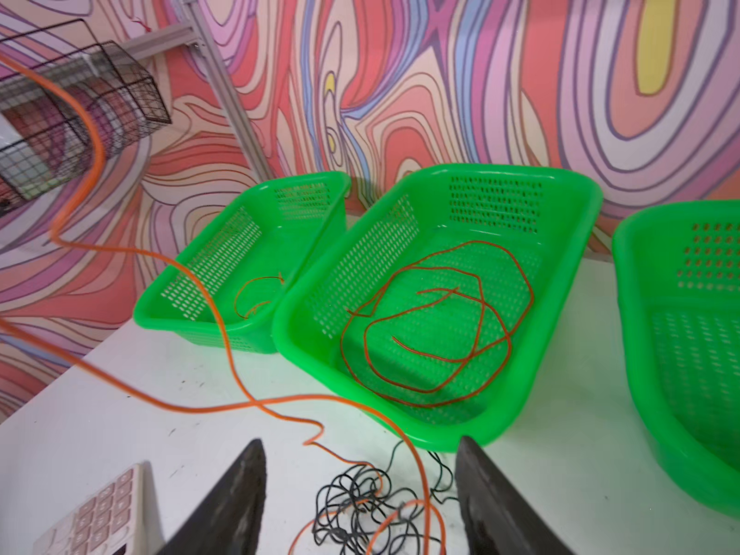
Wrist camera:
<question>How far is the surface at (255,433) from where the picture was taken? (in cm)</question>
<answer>37.0</answer>
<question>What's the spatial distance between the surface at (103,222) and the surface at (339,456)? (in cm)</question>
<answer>63.6</answer>
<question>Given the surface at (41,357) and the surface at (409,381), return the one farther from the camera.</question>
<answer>surface at (41,357)</answer>
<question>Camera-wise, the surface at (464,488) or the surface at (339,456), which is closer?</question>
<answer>surface at (464,488)</answer>
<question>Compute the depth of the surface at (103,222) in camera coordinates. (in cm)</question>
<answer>60.1</answer>
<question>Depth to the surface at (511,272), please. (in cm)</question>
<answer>44.3</answer>
